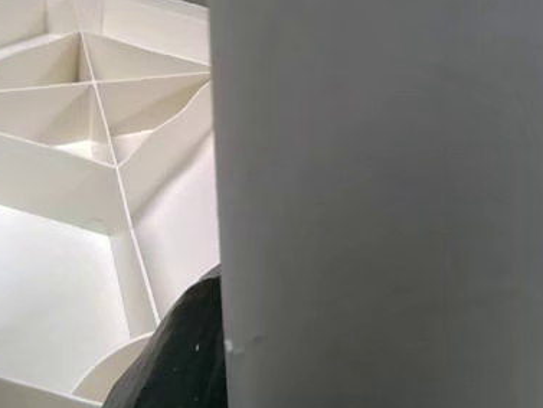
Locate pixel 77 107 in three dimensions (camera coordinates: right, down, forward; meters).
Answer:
(-0.115, -0.057, 0.362)

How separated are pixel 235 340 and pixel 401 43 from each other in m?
0.032

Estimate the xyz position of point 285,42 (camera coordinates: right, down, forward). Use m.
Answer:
(0.001, -0.014, 0.051)

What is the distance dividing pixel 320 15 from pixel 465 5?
1.2 centimetres

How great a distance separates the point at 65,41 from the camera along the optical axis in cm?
44.7

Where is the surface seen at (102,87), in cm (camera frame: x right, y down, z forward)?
(-10.4, -7.3, 37.8)

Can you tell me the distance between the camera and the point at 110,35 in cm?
48.3

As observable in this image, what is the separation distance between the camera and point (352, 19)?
0.047 m

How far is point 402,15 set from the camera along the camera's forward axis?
0.046 meters

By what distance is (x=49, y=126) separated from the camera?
1.129ft

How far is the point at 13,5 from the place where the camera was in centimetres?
46.3

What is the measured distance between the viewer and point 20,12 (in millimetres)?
466

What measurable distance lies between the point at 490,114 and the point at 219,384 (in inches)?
1.45

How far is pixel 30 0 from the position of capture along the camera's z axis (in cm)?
47.6

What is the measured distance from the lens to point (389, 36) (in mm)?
47
